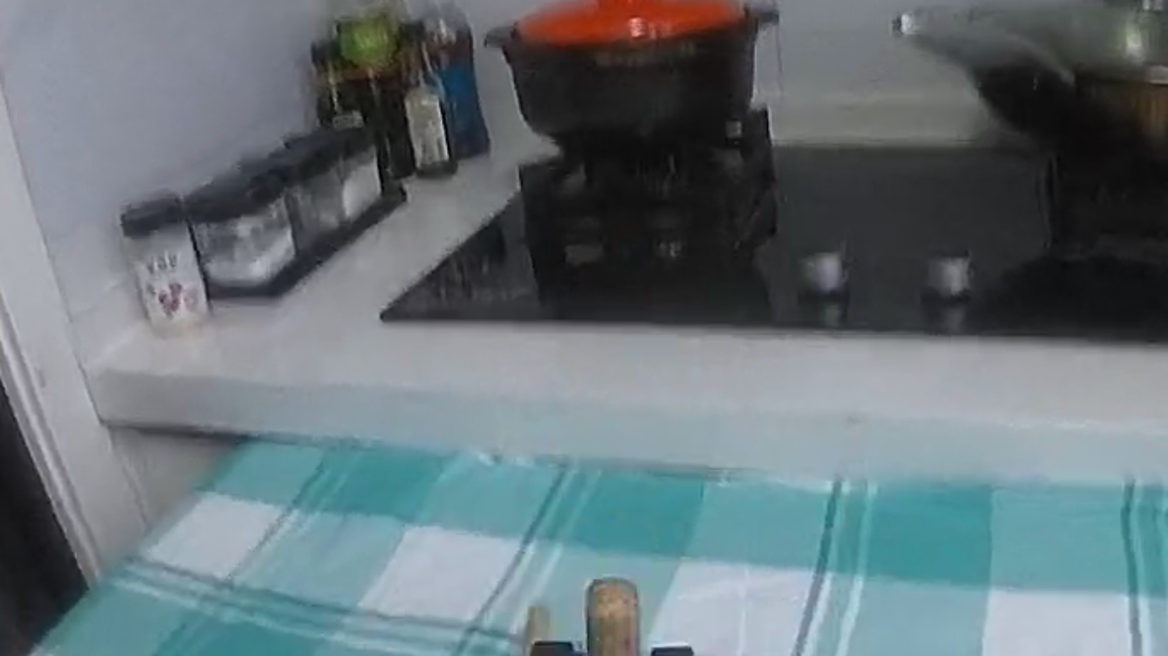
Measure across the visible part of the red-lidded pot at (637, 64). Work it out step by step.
True span ≈ 19.8 cm
Edge pixels: (507, 62), (754, 48)
Apparent span = √((754 - 507)² + (62 - 48)²) = 247 px
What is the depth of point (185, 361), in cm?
76.7
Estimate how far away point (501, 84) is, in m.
1.159
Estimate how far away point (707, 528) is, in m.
0.588
